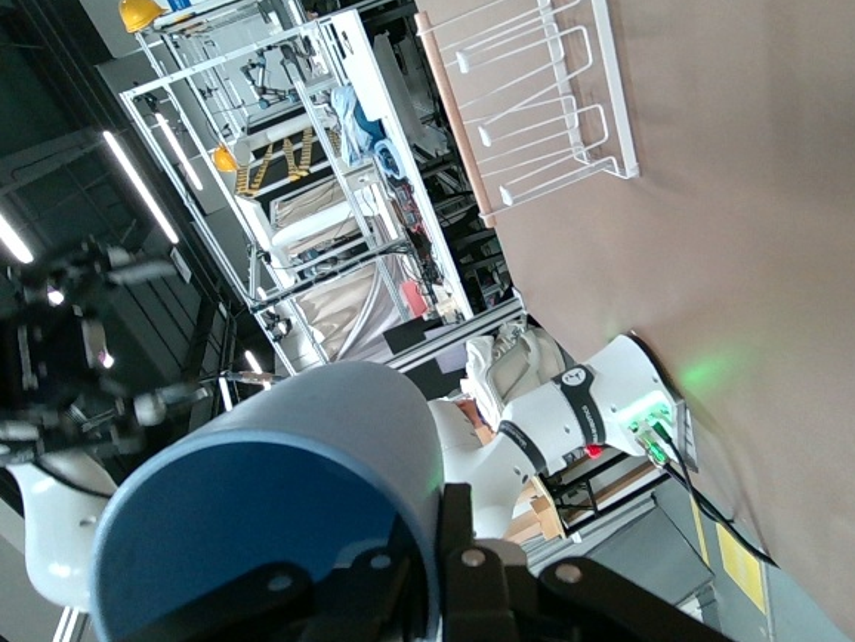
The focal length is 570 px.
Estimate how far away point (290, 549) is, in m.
0.193
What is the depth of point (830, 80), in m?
0.406
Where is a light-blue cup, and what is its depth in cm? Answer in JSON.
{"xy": [303, 475], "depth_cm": 20.8}
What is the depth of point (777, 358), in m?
0.617
